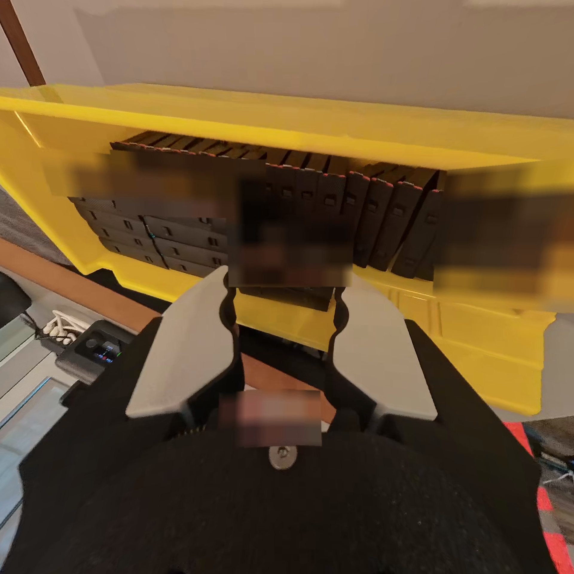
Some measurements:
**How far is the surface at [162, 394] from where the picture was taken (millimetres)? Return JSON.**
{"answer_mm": 63}

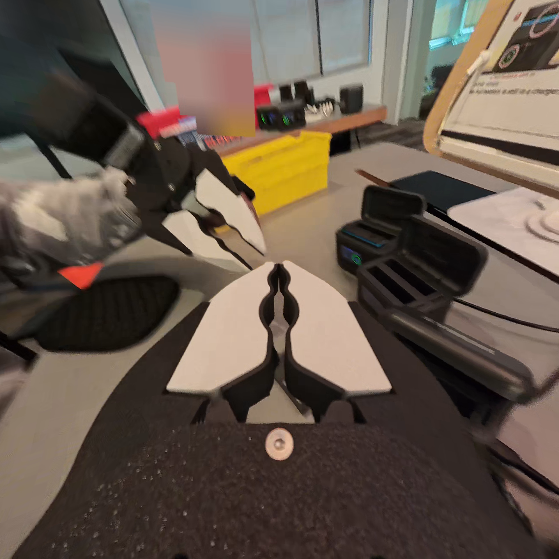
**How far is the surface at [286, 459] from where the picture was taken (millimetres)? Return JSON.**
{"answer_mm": 47}

